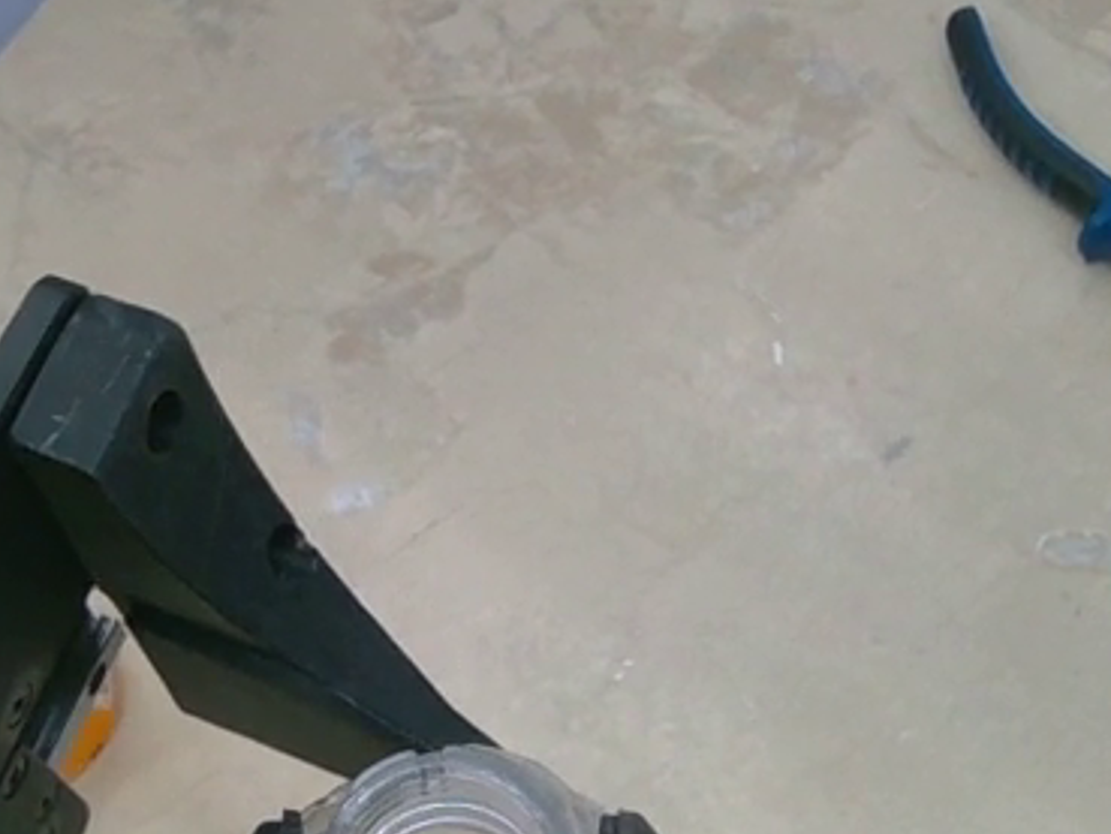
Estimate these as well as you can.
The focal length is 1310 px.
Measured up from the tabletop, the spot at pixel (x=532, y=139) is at 0 mm.
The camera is 405 mm above the tabletop.
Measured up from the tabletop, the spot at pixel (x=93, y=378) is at 297 mm.
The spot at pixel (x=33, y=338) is 300 mm above the tabletop.
